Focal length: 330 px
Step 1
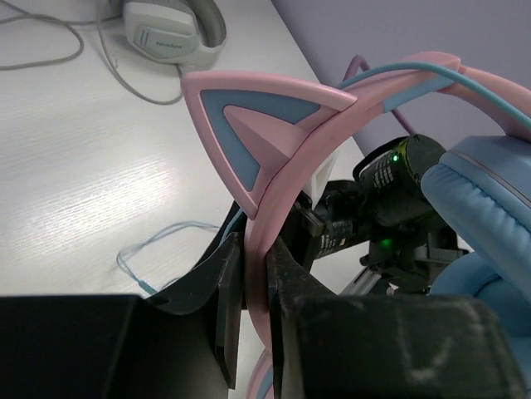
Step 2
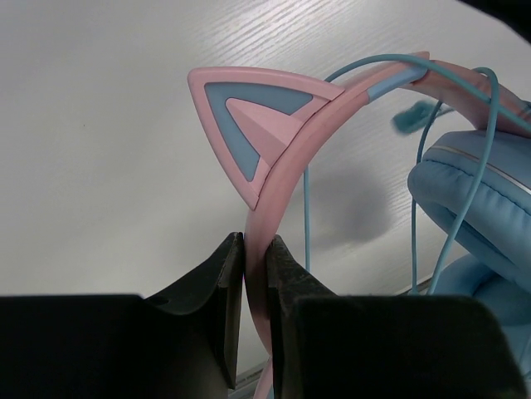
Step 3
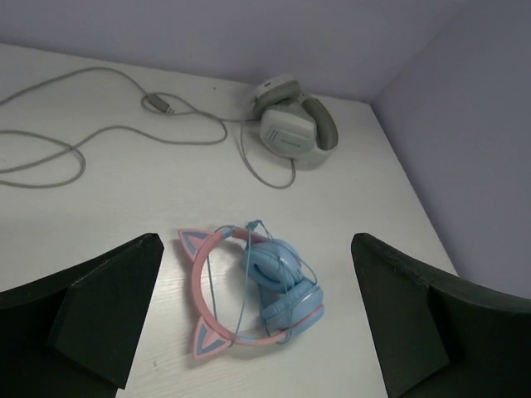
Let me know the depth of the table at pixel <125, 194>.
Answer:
18.5 inches.
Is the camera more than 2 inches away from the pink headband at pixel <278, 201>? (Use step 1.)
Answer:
Yes.
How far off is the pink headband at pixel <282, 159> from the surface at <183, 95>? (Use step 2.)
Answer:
7.5 inches.
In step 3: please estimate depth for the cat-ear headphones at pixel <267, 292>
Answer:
19.5 inches.
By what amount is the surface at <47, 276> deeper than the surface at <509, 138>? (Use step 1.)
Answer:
9.4 inches.
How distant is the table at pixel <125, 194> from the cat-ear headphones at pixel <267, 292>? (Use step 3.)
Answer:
10.1 inches.
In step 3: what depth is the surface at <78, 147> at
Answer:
18.6 inches.
